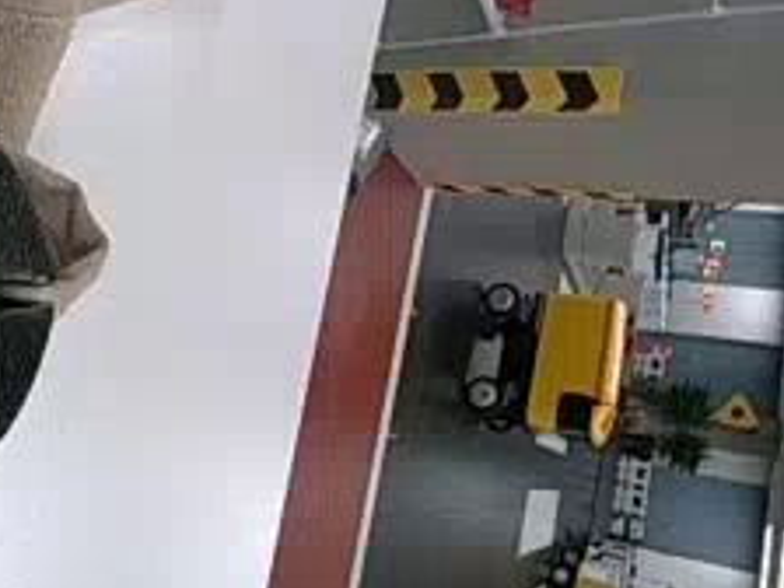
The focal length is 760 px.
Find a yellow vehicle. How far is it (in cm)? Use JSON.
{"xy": [582, 320], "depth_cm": 391.1}
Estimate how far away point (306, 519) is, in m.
2.521
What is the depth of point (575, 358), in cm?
384.4
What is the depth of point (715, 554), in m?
12.828
